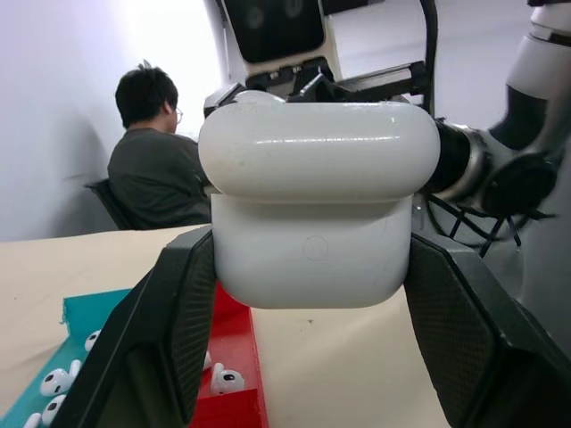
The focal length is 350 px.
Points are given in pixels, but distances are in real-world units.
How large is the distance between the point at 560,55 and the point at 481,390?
0.300 metres

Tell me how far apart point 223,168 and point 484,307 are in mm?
57

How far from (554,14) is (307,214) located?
0.970 feet

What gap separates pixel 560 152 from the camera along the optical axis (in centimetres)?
28.1

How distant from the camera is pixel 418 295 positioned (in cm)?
8.5

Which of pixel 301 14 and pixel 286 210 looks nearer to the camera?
pixel 286 210

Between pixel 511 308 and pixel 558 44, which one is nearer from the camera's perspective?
pixel 511 308

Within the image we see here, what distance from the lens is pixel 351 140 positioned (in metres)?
0.072

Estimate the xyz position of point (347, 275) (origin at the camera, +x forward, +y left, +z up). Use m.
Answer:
(0.083, -0.015, -0.015)

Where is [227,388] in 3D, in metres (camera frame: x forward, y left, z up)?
(0.208, 0.033, -0.104)

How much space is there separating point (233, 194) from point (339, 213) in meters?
0.025

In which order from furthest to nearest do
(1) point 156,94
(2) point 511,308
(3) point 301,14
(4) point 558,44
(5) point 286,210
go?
(1) point 156,94
(4) point 558,44
(3) point 301,14
(5) point 286,210
(2) point 511,308

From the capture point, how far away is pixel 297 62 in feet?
0.578

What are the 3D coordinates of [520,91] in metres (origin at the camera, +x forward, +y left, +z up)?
(0.281, -0.194, 0.101)

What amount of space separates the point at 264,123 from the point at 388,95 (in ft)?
0.402

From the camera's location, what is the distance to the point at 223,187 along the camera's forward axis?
0.257 ft

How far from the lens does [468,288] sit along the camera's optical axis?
64mm

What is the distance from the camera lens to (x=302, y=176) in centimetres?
7.3

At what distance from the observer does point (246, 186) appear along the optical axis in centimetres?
7.6

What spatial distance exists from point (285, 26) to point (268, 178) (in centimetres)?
12.5

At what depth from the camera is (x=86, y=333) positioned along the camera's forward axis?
0.311 meters

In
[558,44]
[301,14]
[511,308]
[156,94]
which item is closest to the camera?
[511,308]

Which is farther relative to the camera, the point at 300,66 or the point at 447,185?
the point at 447,185
